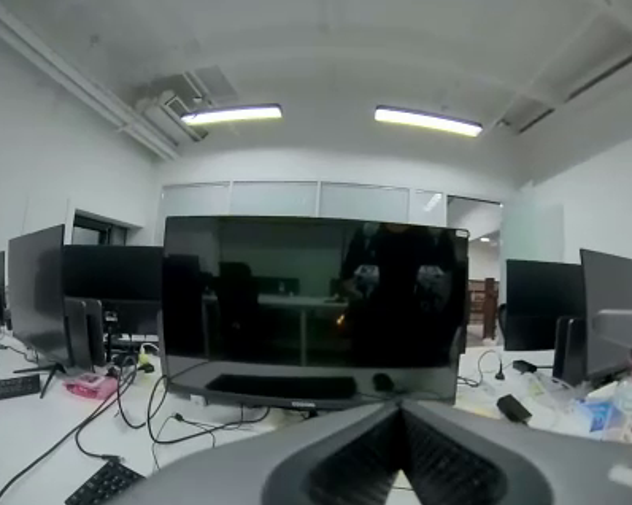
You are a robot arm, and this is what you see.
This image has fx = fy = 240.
Relative to the camera, the point at <567, 186> is deeper than the point at <337, 339> by 1.3 m.
The z-distance from the camera to the point at <204, 326> is 0.5 m.
The distance from the camera to the point at <521, 332> comes out to 0.6 m.
Taking depth into account, the point at <521, 332> and the point at <273, 92> are 3.7 m apart.
The point at <273, 92> is at a depth of 3.1 m.
The camera sees the point at <259, 192> at a depth of 3.1 m.
The distance separating the point at <567, 186> and the point at <337, 339> is roughly 3.2 m.
The depth at the point at <412, 100> is 2.8 m.
